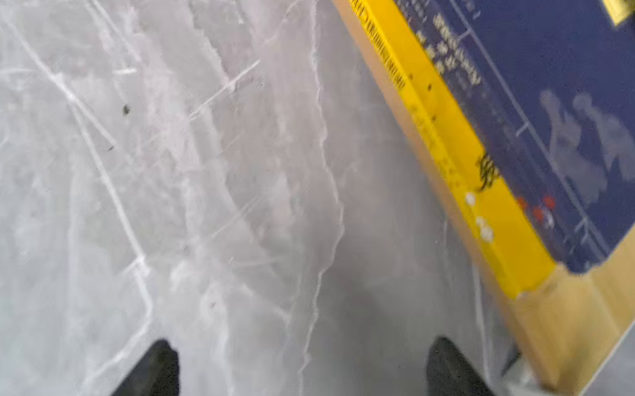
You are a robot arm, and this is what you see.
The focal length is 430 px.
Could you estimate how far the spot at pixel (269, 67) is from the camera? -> 23.9 cm
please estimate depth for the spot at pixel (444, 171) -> 22.5 cm
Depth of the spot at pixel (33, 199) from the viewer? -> 19.0 cm
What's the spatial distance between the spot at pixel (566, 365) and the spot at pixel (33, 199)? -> 27.0 cm
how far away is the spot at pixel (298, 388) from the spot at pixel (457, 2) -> 19.1 cm
